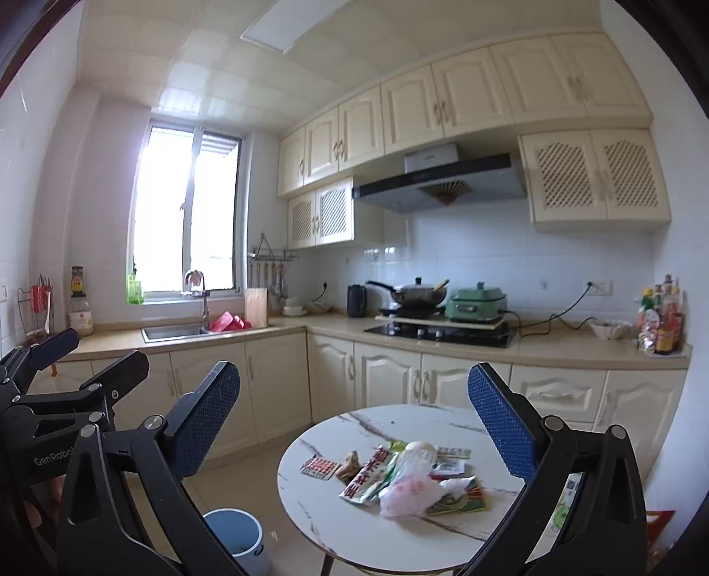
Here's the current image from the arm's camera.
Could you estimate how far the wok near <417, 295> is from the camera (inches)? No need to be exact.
56 in, roughly.
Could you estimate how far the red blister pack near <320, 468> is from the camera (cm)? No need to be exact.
It's roughly 49 cm from the lens.
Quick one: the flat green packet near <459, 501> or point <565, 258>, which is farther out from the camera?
Point <565, 258>, I'd say.
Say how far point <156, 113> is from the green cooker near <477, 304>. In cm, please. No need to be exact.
268 cm or so.
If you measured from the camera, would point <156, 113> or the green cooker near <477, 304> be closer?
The nearer one is the green cooker near <477, 304>.
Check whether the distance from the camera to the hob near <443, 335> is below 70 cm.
no
